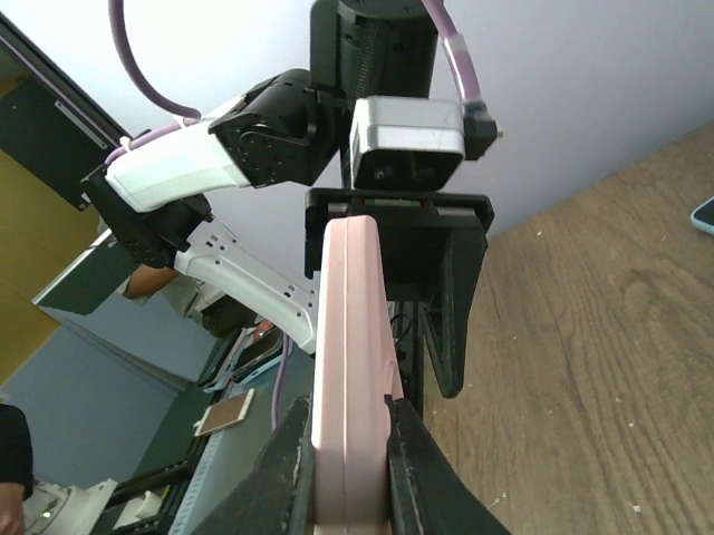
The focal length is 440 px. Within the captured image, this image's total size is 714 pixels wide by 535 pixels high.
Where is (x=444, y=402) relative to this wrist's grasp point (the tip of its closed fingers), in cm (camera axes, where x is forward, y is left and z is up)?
(43.8, -10.8, -13.2)

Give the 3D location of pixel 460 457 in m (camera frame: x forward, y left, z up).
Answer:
(0.464, -0.113, -0.204)

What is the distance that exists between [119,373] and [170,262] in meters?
3.227

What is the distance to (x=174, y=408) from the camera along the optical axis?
10.784 feet

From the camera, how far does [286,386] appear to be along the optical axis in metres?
0.802

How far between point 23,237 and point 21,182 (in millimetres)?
425

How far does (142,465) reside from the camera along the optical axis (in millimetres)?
2945

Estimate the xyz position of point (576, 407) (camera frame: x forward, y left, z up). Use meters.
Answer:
(0.417, -0.214, -0.135)

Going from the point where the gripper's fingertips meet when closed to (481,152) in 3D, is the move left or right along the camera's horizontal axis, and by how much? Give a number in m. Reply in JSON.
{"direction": "right", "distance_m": 0.054}

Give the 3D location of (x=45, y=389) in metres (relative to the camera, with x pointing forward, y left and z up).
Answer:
(2.854, 2.052, -0.811)

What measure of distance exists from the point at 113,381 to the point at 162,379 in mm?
345

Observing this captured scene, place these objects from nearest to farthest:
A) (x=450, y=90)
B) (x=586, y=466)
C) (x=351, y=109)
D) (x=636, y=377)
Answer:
(x=351, y=109) → (x=586, y=466) → (x=636, y=377) → (x=450, y=90)

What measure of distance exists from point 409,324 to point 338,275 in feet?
1.762

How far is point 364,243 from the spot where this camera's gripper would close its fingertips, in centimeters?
4.2

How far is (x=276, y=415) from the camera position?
73.2cm

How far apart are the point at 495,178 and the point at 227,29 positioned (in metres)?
0.478

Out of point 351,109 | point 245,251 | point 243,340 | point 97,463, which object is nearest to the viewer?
point 351,109

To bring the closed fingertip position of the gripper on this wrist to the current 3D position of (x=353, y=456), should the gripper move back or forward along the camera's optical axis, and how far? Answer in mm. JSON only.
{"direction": "back", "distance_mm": 21}

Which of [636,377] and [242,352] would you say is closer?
[636,377]

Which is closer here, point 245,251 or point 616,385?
point 616,385

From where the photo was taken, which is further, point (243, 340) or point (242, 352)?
point (243, 340)

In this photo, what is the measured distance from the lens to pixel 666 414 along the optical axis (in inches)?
14.23

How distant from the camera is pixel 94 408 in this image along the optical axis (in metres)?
2.987

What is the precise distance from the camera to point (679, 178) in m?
0.535

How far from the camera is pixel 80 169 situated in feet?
2.821

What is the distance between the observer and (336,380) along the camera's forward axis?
0.276ft

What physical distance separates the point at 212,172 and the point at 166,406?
11.319ft
